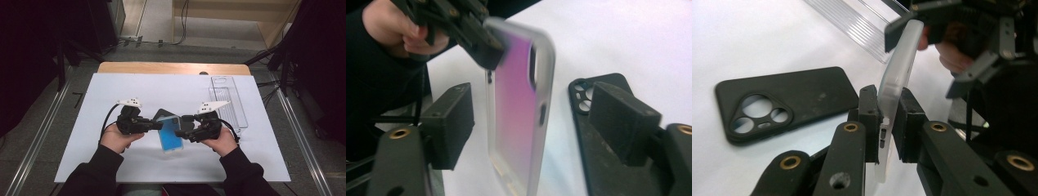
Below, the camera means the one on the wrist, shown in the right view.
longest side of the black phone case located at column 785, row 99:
6.3 inches
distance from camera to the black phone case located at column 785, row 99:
8.4 inches
